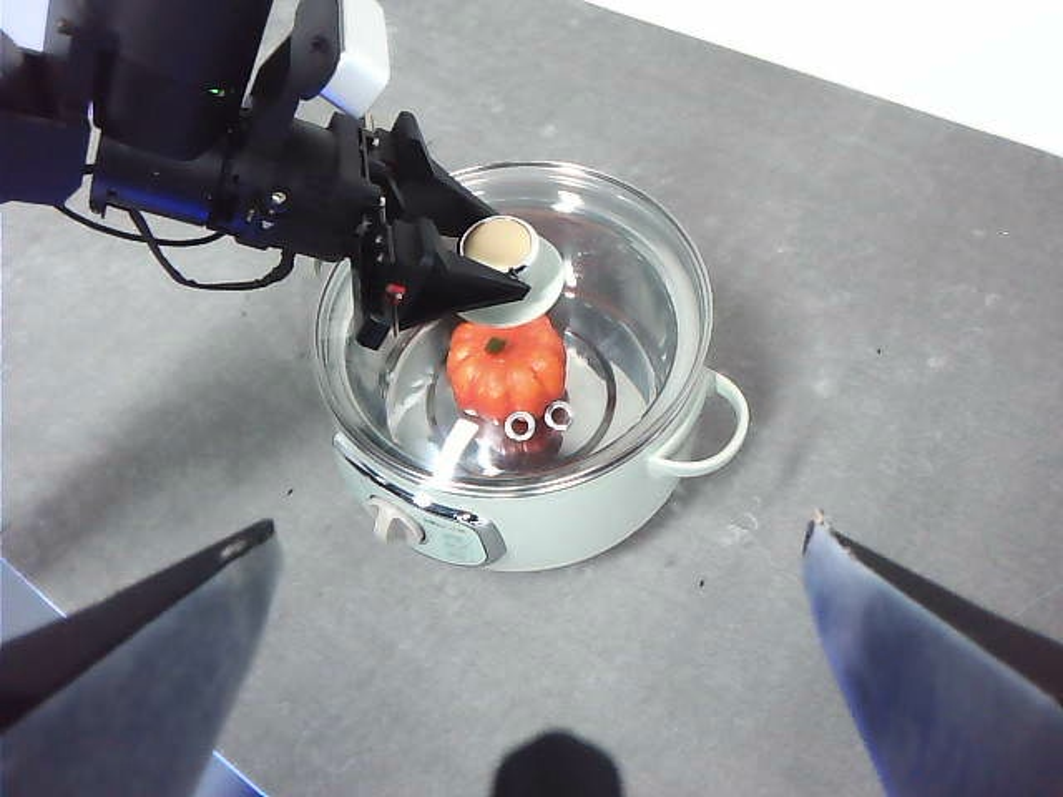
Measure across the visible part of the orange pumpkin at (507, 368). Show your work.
Physical span ≈ 7.6 cm
Edge pixels: (447, 374), (565, 364)
Apparent span = √((565 − 447)² + (374 − 364)²) = 118 px
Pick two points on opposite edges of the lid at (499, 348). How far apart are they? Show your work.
Physical span ≈ 24.2 cm
Edge pixels: (364, 454), (670, 217)
Apparent span = √((670 − 364)² + (454 − 217)²) = 387 px
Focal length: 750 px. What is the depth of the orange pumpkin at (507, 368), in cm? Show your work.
Depth = focal length × physical span / apparent span = 750 × 7.6 / 118 = 48.3 cm
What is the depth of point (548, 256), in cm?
42.1
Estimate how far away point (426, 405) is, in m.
0.538
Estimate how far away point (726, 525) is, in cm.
52.0
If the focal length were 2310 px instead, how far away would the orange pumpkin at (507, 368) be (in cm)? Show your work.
Depth = focal length × physical span / apparent span = 2310 × 7.6 / 118 = 148.8 cm
